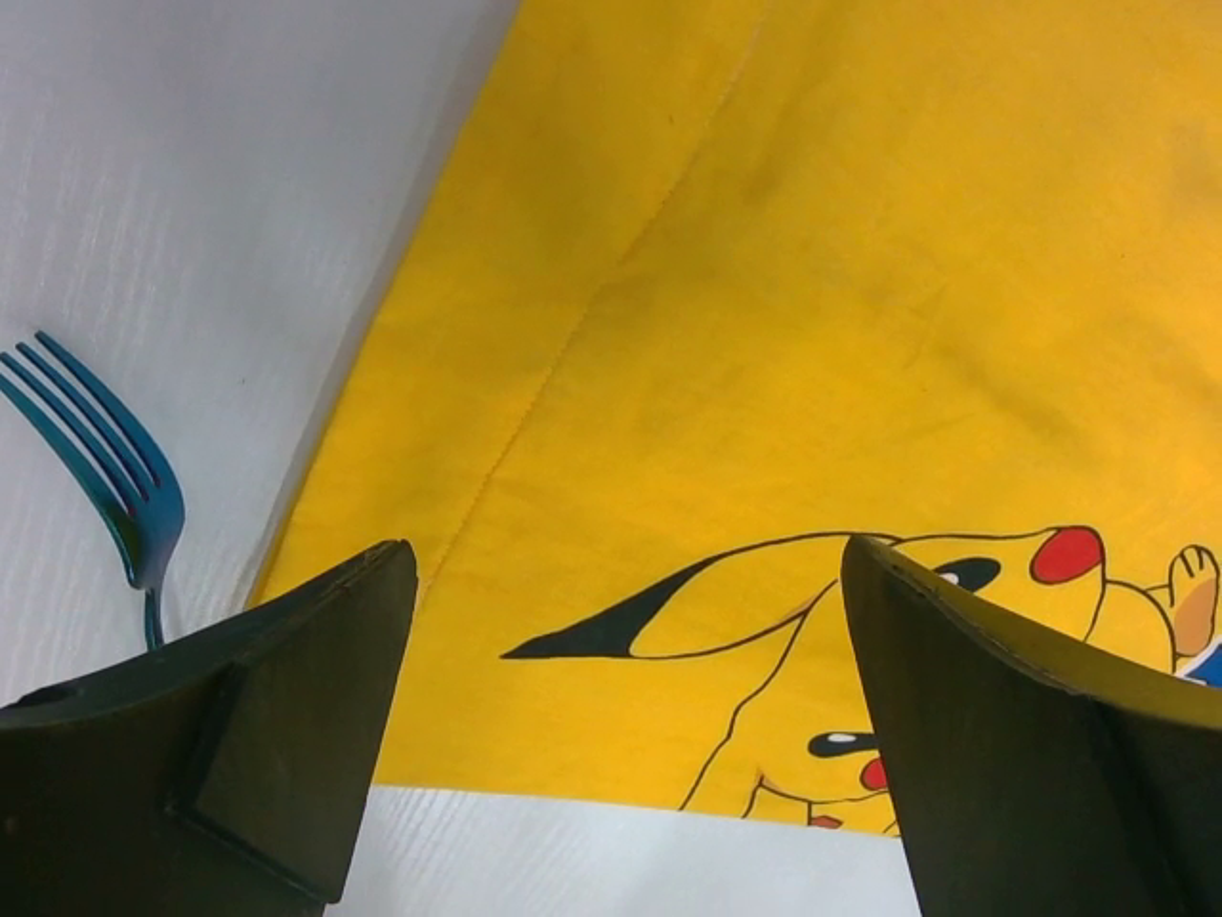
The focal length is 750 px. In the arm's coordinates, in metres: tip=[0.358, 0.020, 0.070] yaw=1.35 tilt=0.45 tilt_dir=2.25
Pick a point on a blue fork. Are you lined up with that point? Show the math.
Blue fork: pixel (128, 482)
Where the gripper would land: (570, 439)
Offset right in the image ~ -0.101 m
Offset up in the image ~ 0.006 m (measured in the arm's xy plane; from this camera angle, the point appears below the landing spot)
Image right, in the arm's axes = (cos(yaw), sin(yaw)) = (cos(1.35), sin(1.35)) = (0.219, 0.976)
Image up, in the arm's axes = (-sin(yaw), cos(yaw)) = (-0.976, 0.219)
Move = offset right * image right + offset up * image up = -0.101 * (0.219, 0.976) + 0.006 * (-0.976, 0.219) = (-0.028, -0.097) m
New position = tip + move = (0.358, 0.020) + (-0.028, -0.097) = (0.330, -0.077) m
Distance to move = sqrt((-0.028)**2 + (-0.097)**2) = 0.101 m
Lined up (within 0.02 m)? 0.101 >= 0.02, so no
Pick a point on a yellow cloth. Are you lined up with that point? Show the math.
Yellow cloth: pixel (760, 272)
Where the gripper would land: (570, 439)
Offset right in the image ~ 0.049 m
Offset up in the image ~ 0.040 m
Image right, in the arm's axes = (cos(yaw), sin(yaw)) = (cos(1.35), sin(1.35)) = (0.219, 0.976)
Image up, in the arm's axes = (-sin(yaw), cos(yaw)) = (-0.976, 0.219)
Move = offset right * image right + offset up * image up = 0.049 * (0.219, 0.976) + 0.040 * (-0.976, 0.219) = (-0.028, 0.057) m
New position = tip + move = (0.358, 0.020) + (-0.028, 0.057) = (0.330, 0.077) m
Distance to move = sqrt((-0.028)**2 + 0.057**2) = 0.064 m
Lined up (within 0.02 m)? 0.064 >= 0.02, so no
